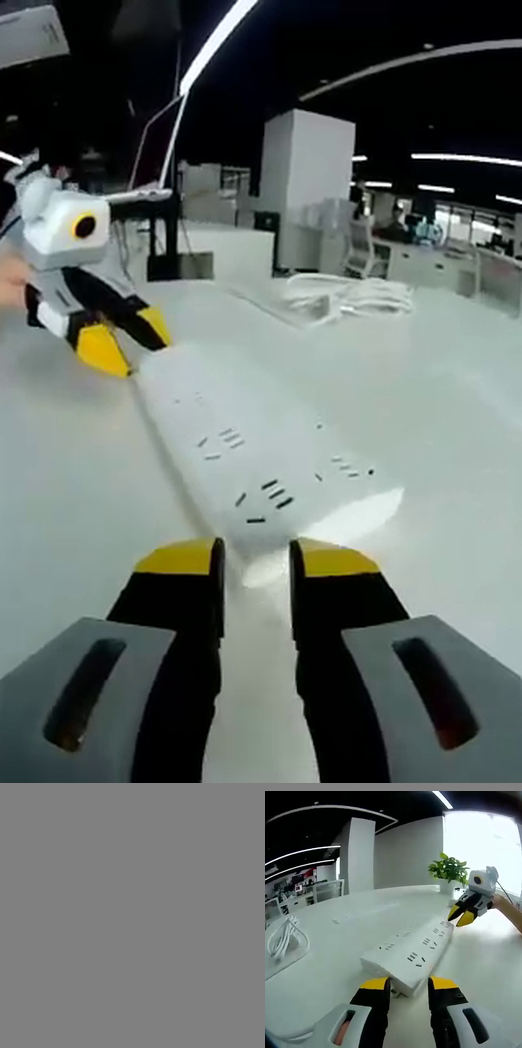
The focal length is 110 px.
<question>What distance separates the potted green plant located at <448, 868> from the camera in cm? Just the number.</question>
<answer>76.9</answer>
<question>Along the viewing direction, how far away is the long white power strip located at <409, 951> in cm? Just the number.</question>
<answer>15.1</answer>
<question>What's the depth of the flat cover strip located at <364, 911> in this frame in cm? Just the number.</question>
<answer>42.8</answer>
<question>How far into the scene is the white desk located at <326, 973>, counting from the camera in cm? Just the number.</question>
<answer>13.9</answer>
<question>What is the distance between the camera and pixel <330, 866> in cm? Just the number.</question>
<answer>469.7</answer>
<question>How far is pixel <328, 877> from me, looking through this camera in cm? Just the number.</question>
<answer>474.2</answer>
